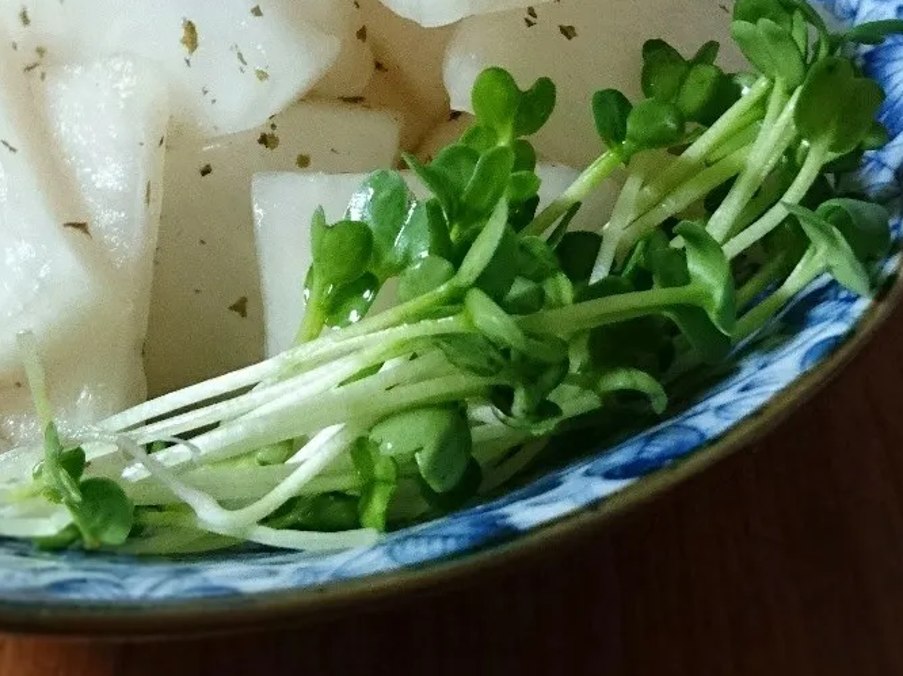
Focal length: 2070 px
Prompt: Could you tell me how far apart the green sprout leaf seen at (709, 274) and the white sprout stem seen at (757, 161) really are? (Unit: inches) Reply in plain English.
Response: The straight-line distance between the green sprout leaf seen at (709, 274) and the white sprout stem seen at (757, 161) is 0.8 in.

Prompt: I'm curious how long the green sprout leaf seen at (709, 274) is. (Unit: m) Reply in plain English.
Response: The overall length of the green sprout leaf seen at (709, 274) works out to 0.013 m.

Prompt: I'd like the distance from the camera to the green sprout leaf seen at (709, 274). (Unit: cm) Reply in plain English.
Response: The z-distance from the camera to the green sprout leaf seen at (709, 274) is 22.1 cm.

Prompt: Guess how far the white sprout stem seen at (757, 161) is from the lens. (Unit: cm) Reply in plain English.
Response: From the lens, the white sprout stem seen at (757, 161) is about 23.8 cm away.

